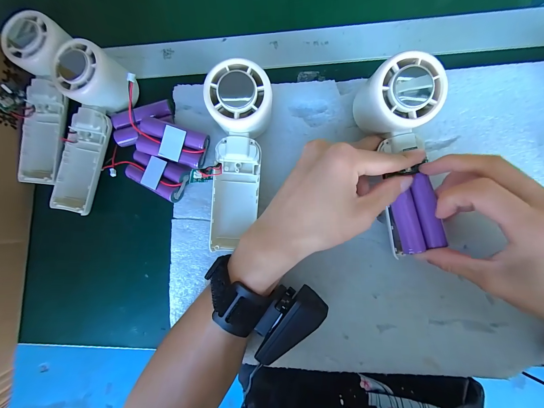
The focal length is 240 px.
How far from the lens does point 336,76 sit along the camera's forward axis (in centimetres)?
25.6

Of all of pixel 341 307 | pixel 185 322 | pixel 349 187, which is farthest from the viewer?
pixel 341 307

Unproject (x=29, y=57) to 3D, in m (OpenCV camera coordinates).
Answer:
(-0.240, -0.145, 0.239)

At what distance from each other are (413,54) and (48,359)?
5.027 ft

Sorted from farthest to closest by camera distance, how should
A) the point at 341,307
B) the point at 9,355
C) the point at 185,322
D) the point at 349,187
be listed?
the point at 9,355 > the point at 341,307 > the point at 185,322 > the point at 349,187

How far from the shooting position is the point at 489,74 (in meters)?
0.230

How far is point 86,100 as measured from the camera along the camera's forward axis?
240 millimetres

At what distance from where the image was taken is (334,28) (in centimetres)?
26.1

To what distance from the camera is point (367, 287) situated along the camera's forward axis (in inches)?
9.01

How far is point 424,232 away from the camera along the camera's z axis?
206mm

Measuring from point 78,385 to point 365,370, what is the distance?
1440 mm

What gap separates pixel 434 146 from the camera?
23.4cm

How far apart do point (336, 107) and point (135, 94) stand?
221 mm

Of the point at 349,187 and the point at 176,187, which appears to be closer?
the point at 349,187

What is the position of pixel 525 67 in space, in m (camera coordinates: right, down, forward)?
(0.239, -0.129, 0.228)

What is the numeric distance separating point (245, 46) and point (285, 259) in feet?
0.789

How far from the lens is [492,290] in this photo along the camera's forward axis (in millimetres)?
172

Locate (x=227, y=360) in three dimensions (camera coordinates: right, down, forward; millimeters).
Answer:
(-36, 126, 195)

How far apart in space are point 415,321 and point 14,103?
446mm

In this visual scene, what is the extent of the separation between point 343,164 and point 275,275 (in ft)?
0.301

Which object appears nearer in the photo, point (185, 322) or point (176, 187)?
point (185, 322)

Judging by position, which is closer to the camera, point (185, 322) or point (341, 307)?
point (185, 322)

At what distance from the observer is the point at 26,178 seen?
261 millimetres
